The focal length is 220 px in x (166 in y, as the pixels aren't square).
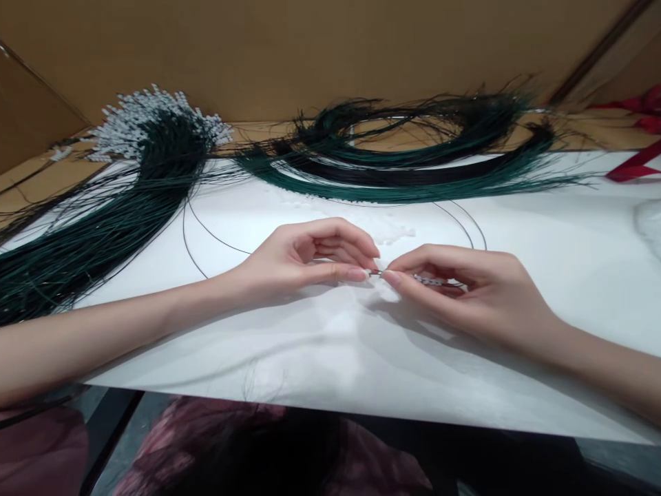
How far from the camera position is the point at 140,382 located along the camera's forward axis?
15.1 cm

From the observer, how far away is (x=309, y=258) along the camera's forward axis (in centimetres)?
19.8

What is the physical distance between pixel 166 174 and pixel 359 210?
0.27 meters

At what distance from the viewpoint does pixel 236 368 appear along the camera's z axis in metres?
0.16

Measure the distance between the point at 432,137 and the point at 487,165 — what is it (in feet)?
0.34

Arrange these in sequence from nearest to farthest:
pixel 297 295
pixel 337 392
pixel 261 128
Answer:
pixel 337 392, pixel 297 295, pixel 261 128

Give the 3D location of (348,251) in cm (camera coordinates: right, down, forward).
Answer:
(1.4, 0.4, 17.9)

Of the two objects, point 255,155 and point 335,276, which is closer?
point 335,276

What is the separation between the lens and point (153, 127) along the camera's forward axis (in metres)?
0.33

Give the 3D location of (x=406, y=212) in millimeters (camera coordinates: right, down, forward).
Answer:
(89, -56, 265)

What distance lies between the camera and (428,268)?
0.18 meters

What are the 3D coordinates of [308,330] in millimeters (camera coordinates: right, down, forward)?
(-18, 91, 178)

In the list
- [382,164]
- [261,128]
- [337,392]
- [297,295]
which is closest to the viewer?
[337,392]

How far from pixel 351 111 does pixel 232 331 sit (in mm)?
513

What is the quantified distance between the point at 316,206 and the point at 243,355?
0.22 metres

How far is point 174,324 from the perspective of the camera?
153mm

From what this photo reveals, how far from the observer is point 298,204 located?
284 millimetres

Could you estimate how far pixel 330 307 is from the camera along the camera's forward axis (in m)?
0.19

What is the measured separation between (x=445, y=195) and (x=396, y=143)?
16.6 centimetres

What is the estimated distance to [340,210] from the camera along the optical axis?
0.27 meters

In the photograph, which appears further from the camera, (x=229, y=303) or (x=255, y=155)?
(x=255, y=155)

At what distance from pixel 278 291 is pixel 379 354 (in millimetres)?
101
